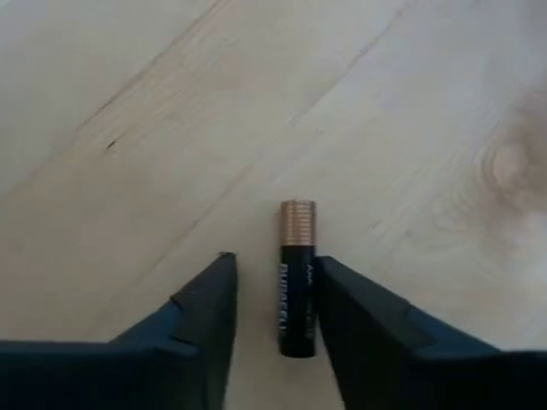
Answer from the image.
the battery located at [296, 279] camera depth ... 94 millimetres.
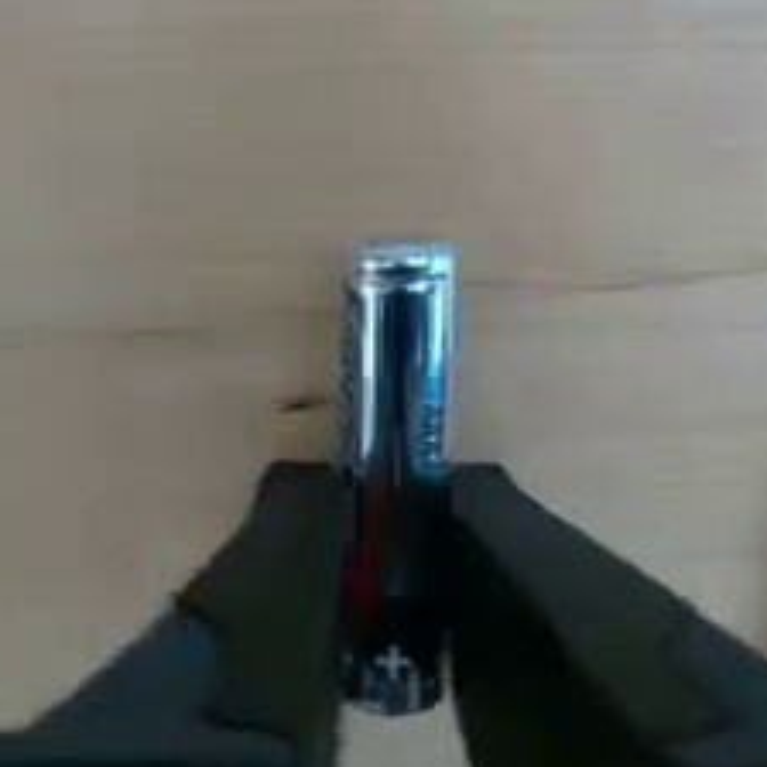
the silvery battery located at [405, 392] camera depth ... 94 millimetres.
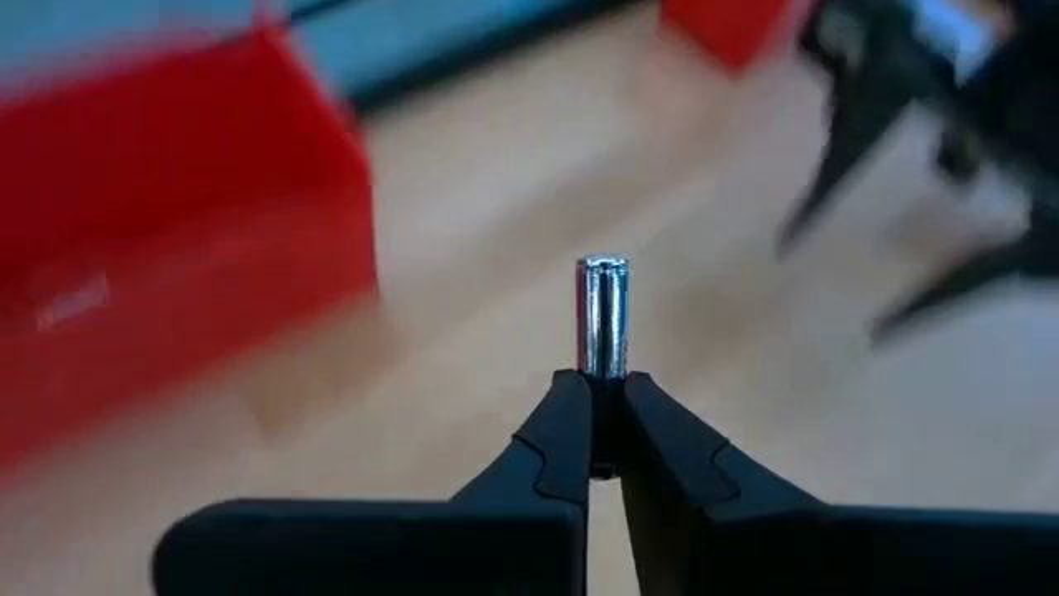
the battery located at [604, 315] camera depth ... 97 millimetres.
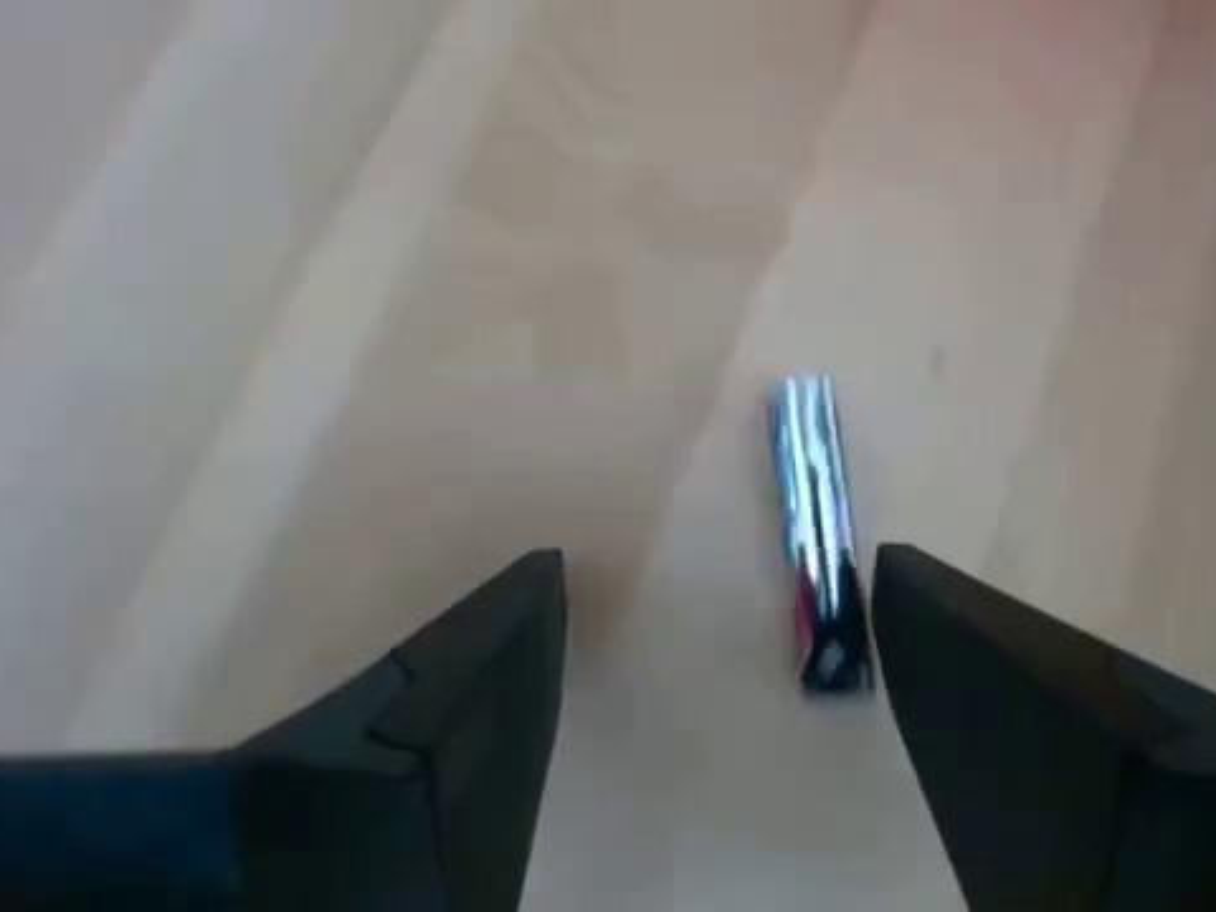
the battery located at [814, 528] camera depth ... 119 millimetres.
